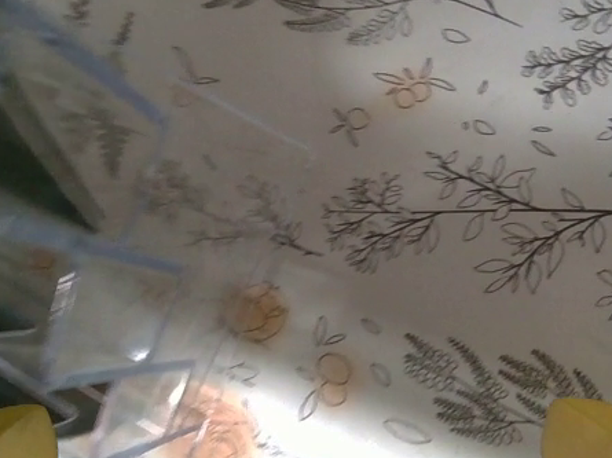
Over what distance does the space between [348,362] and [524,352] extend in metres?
0.042

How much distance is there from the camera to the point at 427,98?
0.434 ft

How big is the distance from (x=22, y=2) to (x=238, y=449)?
15.0cm

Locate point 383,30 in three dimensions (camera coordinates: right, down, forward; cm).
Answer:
(1.9, -5.0, 13.6)

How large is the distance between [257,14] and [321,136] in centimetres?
3.9

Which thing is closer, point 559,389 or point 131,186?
point 559,389

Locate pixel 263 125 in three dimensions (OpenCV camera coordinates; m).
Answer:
(-0.012, -0.028, 0.144)

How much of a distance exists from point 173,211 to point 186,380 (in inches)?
1.85

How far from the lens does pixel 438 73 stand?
0.132 metres

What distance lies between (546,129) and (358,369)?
2.87 inches

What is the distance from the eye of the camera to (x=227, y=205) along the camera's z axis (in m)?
0.146

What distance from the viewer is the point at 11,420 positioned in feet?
0.271

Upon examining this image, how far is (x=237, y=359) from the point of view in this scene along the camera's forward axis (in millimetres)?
145

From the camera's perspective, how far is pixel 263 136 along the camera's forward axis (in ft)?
0.473

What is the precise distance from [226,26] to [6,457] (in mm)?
116

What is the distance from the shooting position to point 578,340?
121 mm

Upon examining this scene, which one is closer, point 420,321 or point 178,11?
point 420,321

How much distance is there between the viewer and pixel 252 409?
0.144 metres

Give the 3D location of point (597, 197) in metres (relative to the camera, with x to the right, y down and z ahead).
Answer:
(0.065, -0.007, 0.121)

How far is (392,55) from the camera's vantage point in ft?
0.442
